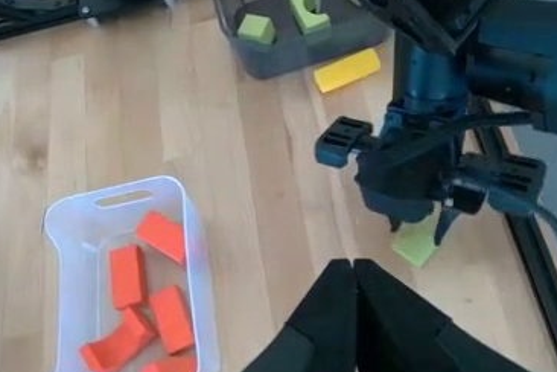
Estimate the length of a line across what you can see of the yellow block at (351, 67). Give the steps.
Actual size ≈ 7.7 cm
Opposite edges: (316, 83), (378, 57)
Size in the image = √((378 − 316)² + (83 − 57)²) = 67 px
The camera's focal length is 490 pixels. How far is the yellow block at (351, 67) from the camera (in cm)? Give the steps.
Depth = focal length × actual size / size in the image = 490 × 7.7 / 67 = 56.3 cm
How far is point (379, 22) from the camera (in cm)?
53.6
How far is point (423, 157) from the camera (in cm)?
35.2
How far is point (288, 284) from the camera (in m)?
0.485
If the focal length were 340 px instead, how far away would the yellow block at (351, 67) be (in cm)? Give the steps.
Depth = focal length × actual size / size in the image = 340 × 7.7 / 67 = 39.1 cm
